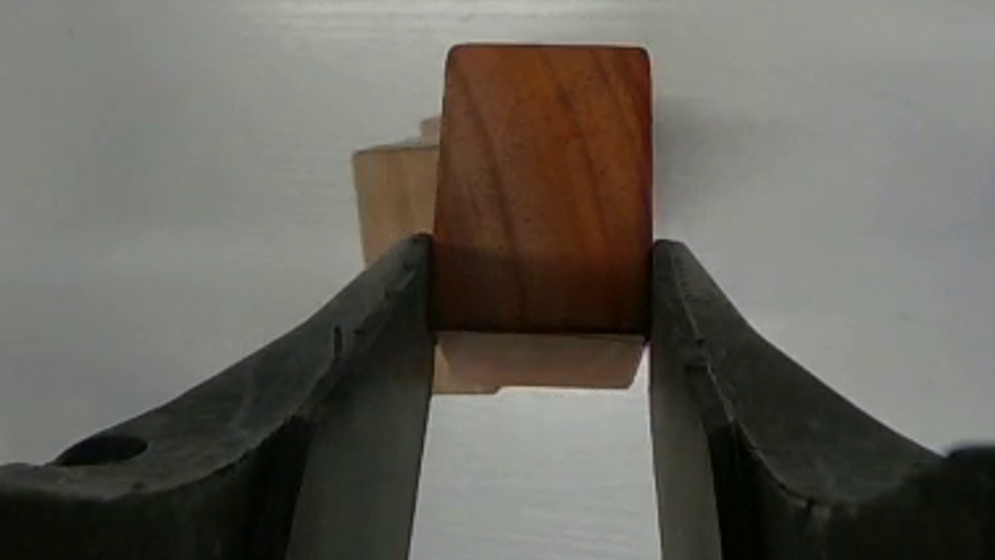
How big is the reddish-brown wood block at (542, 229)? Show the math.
Actual size ≈ 4.1 cm
Edges: (539, 333), (548, 49)
Size in pixels = √((548 − 539)² + (333 − 49)²) = 284 px
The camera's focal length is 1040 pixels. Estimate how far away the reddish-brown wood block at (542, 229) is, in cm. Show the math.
Distance = focal length × actual size / size in pixels = 1040 × 4.1 / 284 = 15.0 cm
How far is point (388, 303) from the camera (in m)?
0.116
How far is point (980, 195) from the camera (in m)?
0.324
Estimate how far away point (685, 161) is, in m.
0.345
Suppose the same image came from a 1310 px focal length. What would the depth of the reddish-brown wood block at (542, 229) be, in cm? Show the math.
Distance = focal length × actual size / size in pixels = 1310 × 4.1 / 284 = 18.9 cm
